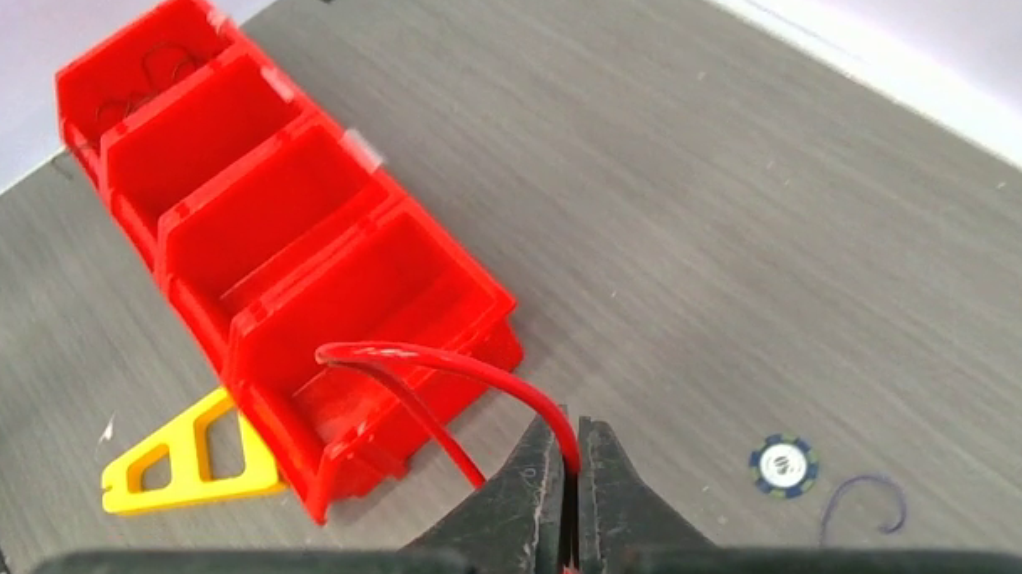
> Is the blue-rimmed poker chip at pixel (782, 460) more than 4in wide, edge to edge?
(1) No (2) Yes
(1)
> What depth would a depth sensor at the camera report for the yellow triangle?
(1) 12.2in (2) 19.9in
(2)
